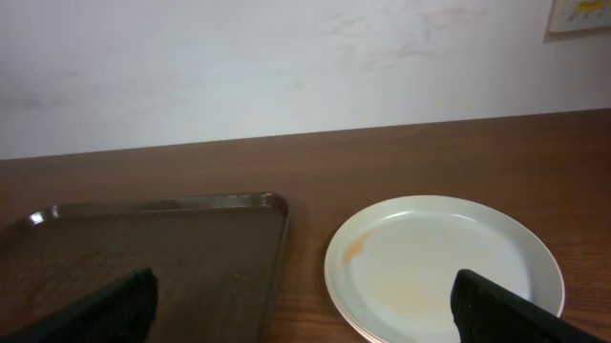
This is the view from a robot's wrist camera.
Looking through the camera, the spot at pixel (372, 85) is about 57.1 centimeters away.
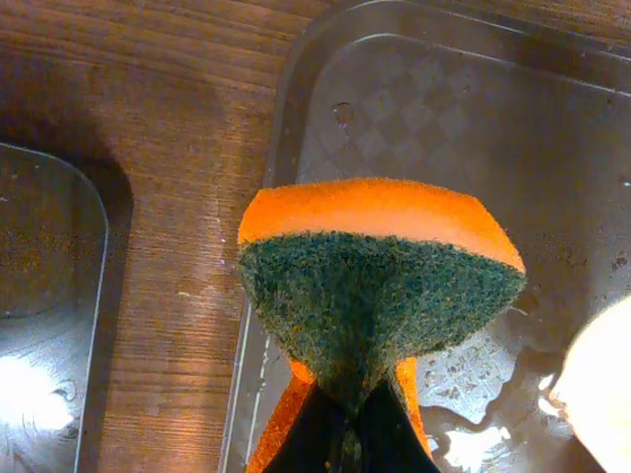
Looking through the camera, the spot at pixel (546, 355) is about 22.6 centimeters away.
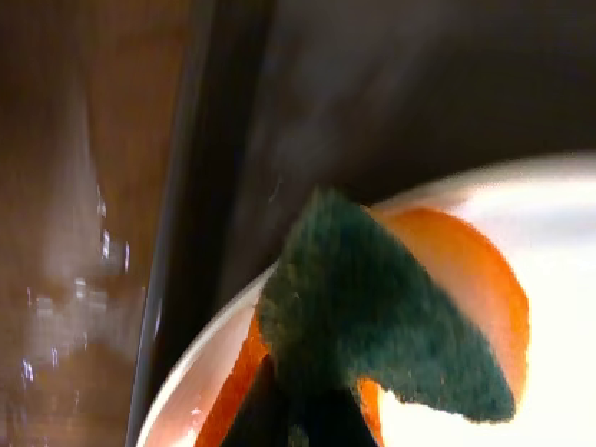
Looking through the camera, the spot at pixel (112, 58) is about 9.5 centimeters away.
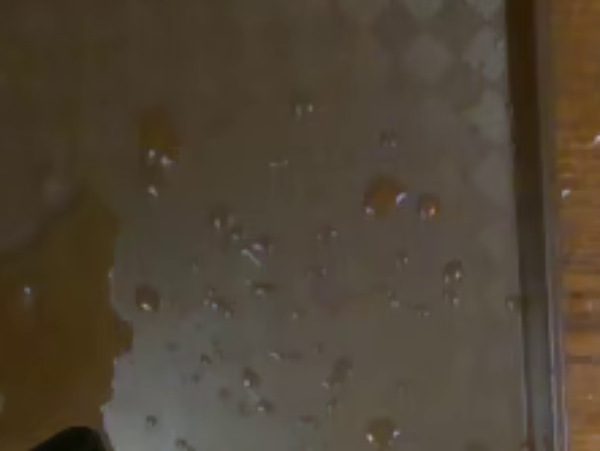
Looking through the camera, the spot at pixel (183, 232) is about 29.2 centimeters away.
